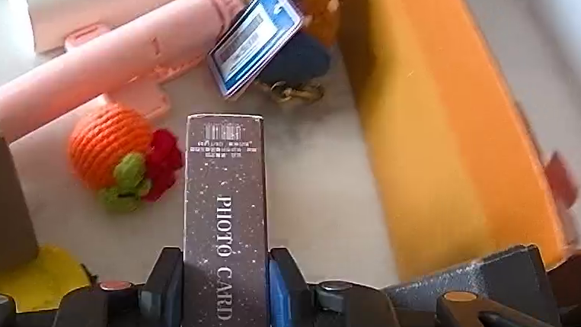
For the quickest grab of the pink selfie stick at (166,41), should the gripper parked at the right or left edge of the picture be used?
Left.
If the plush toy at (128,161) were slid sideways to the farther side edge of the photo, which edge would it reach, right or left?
Right.
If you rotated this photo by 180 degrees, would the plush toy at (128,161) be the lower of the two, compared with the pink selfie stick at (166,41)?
No.
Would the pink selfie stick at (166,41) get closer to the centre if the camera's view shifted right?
No.
